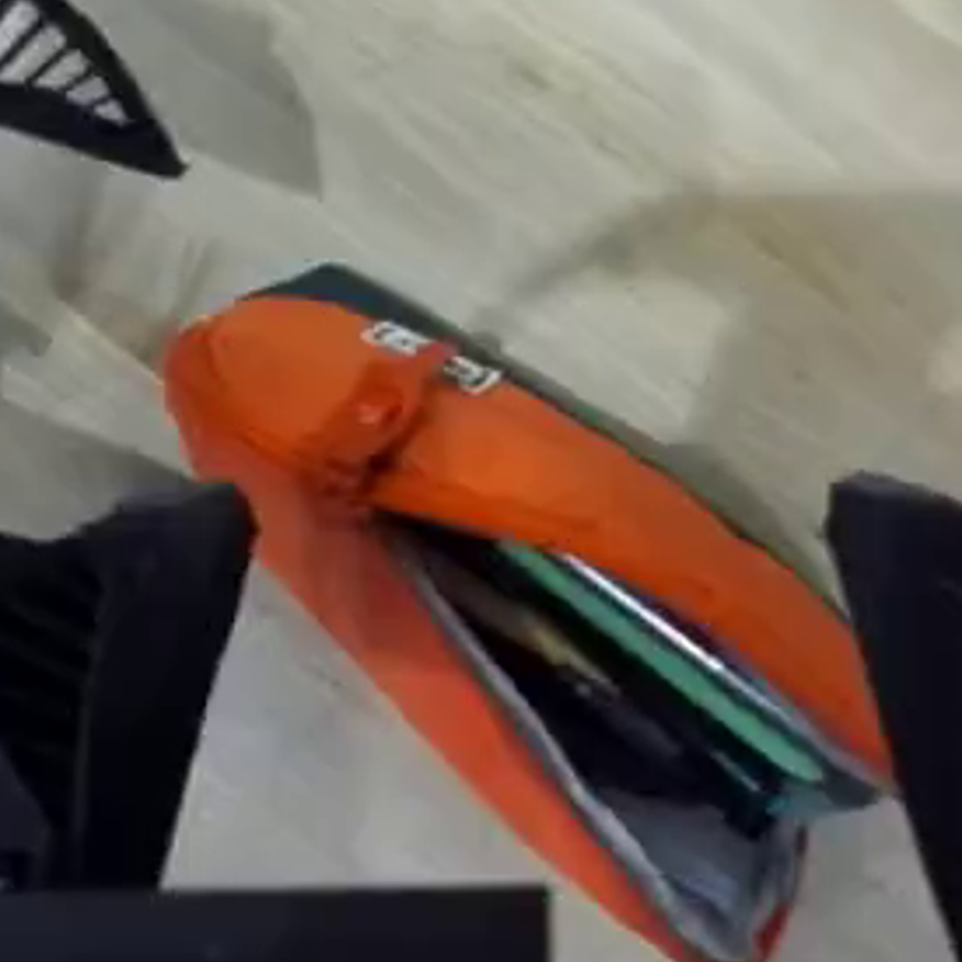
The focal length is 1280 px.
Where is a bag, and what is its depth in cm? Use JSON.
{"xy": [393, 442], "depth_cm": 30.6}
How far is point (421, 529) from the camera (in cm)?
32.9
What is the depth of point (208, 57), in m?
0.398
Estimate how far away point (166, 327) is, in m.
0.406
